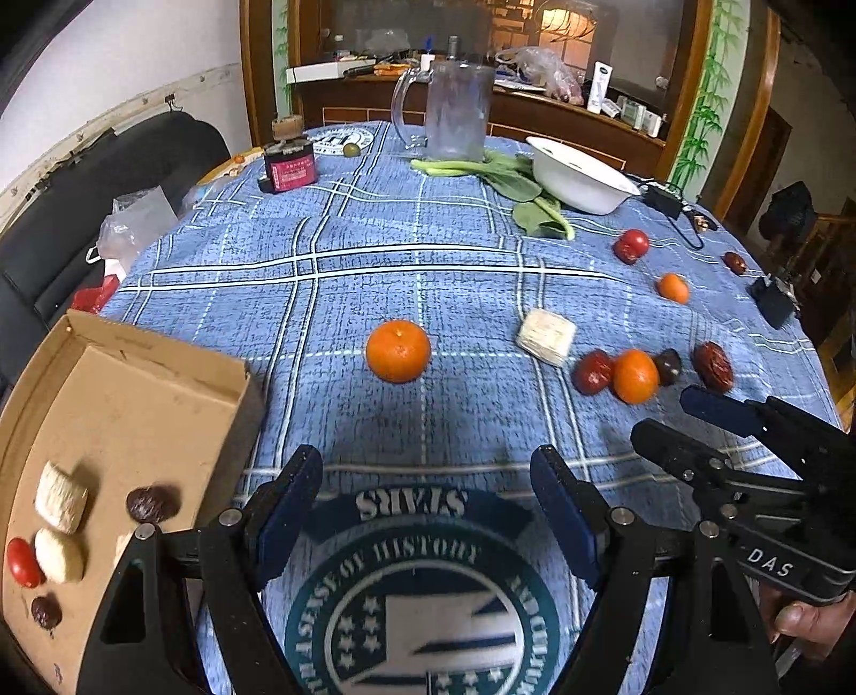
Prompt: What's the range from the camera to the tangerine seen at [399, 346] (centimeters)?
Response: 16.4 cm.

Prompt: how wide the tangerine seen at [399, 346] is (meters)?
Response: 0.033 m.

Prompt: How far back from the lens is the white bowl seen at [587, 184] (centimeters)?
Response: 28.5 cm.

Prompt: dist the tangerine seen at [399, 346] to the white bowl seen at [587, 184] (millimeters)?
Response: 284 mm.

